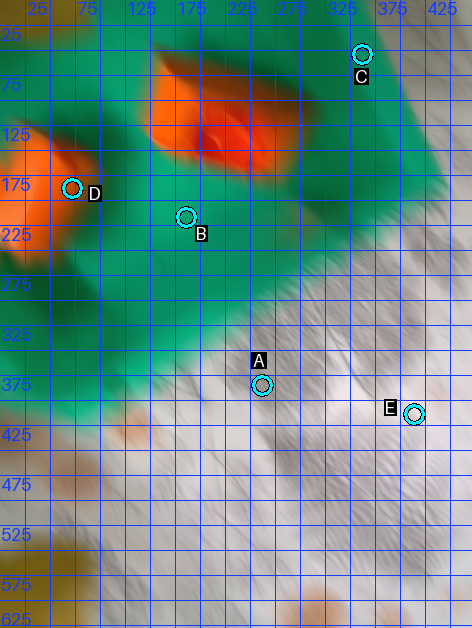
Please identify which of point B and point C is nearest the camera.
point C

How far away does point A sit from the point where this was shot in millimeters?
276 mm

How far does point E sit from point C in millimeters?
207 mm

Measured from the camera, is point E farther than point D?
yep

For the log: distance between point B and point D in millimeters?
55 mm

